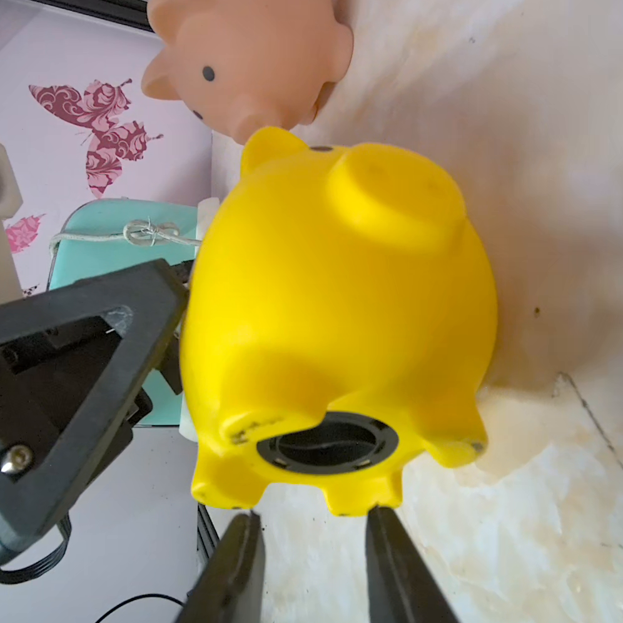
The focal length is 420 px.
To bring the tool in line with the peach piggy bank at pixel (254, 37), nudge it left.
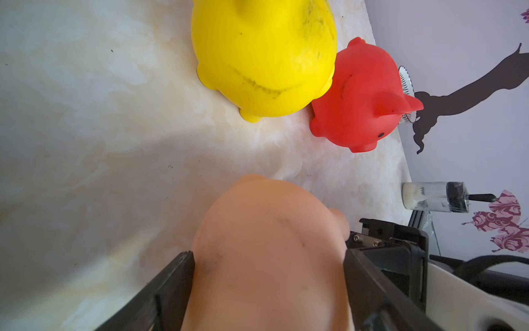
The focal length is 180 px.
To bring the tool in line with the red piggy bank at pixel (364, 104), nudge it right.
